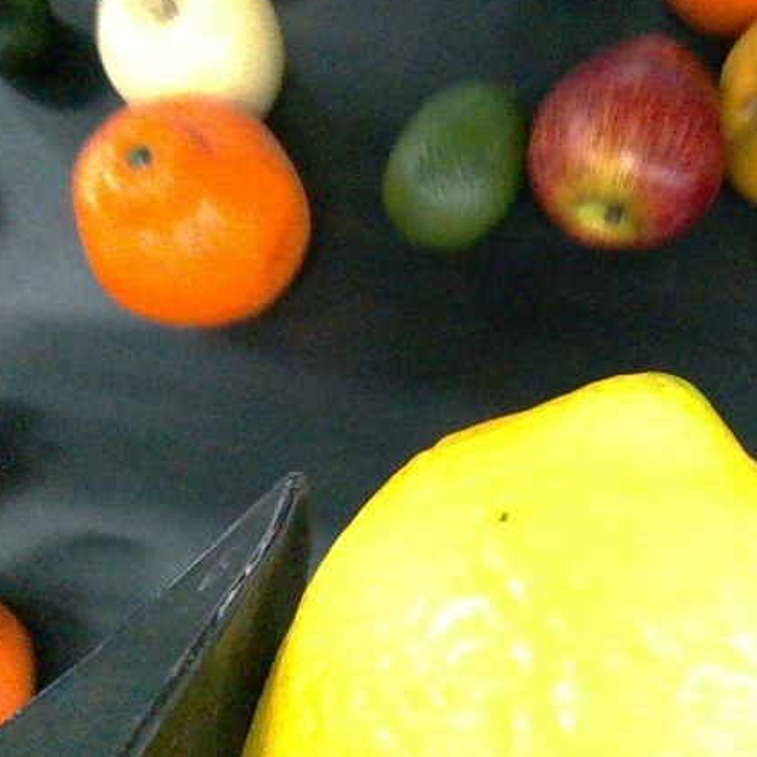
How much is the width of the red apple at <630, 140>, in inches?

Best guess: 3.1 in.

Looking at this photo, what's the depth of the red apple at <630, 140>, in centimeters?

It's about 28.1 cm away.

